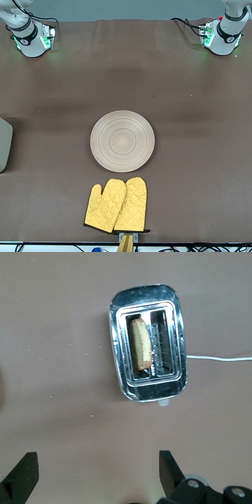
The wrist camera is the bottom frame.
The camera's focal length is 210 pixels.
Input: depth of the bread located at (x=141, y=344)
A) 406 millimetres
B) 199 millimetres
Output: A) 406 millimetres
Input: How far from the toaster located at (x=175, y=357) is the bread located at (x=141, y=344)?
A) 61 millimetres
B) 142 millimetres
C) 217 millimetres
D) 93 millimetres
Output: D) 93 millimetres
Input: real length of the toaster located at (x=175, y=357)?
A) 114 millimetres
B) 25 millimetres
C) 247 millimetres
D) 53 millimetres
Output: C) 247 millimetres
Input: Would you say the toaster located at (x=175, y=357) is wider than 70 millimetres?
A) Yes
B) No
Output: A) Yes
Input: Range to the toaster located at (x=175, y=357)?
A) 448 millimetres
B) 977 millimetres
C) 205 millimetres
Output: A) 448 millimetres
